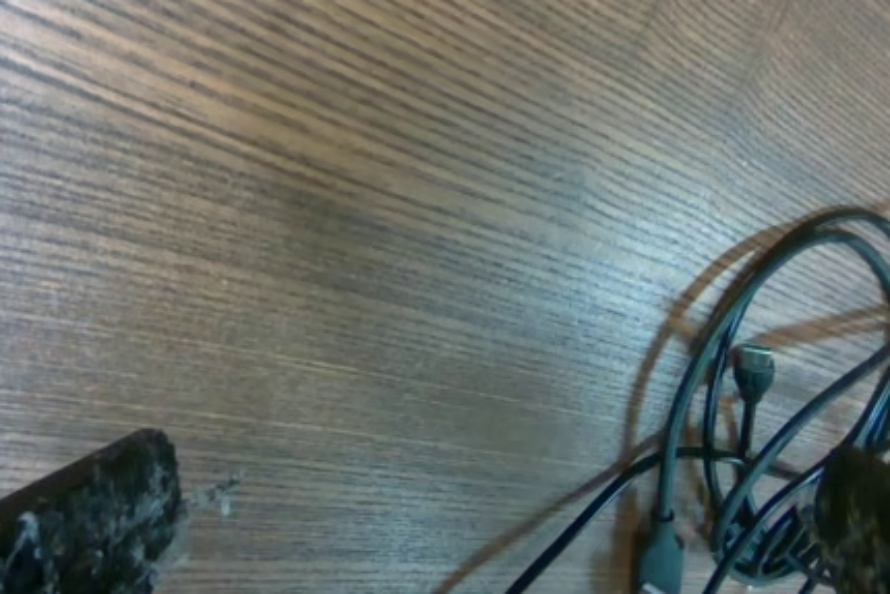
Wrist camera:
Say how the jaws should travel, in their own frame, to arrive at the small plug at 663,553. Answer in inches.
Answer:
Right: 2.0 inches, down: 4.4 inches, forward: 2.9 inches.
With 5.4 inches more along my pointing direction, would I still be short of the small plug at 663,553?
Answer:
No.
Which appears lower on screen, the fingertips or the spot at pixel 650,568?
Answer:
The spot at pixel 650,568.
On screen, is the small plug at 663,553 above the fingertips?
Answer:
No.
